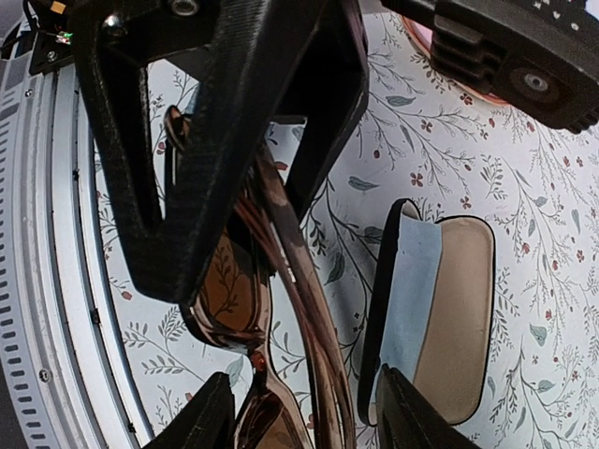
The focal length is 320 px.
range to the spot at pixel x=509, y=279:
25.6 cm
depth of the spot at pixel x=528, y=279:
26.0 cm
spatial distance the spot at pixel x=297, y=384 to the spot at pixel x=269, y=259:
16.0 cm
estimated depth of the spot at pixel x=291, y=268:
8.9 cm
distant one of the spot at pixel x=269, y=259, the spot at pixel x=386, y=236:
the spot at pixel x=386, y=236
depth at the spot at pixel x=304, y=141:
10.4 cm
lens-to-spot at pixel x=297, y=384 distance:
20.9 cm
